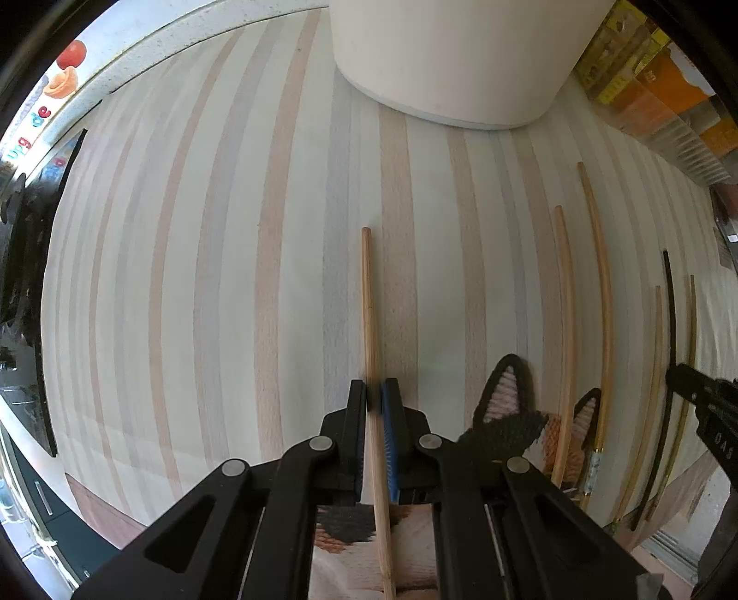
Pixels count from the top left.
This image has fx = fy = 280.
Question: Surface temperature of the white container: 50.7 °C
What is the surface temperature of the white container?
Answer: The white container's surface temperature is 50.7 °C.

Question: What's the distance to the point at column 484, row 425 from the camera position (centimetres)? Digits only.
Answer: 11.3

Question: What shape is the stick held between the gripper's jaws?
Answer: It is long, thin and straight, like a rod.

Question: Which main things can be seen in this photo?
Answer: Gripper, thin sticks, striped cloth, white container, cat-ear pattern

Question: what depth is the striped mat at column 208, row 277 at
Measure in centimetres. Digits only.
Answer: 12.0

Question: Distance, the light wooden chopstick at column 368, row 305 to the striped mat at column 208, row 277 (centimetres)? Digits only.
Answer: 7.9

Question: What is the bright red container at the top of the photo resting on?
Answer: The container is white, and it rests on striped cloth.

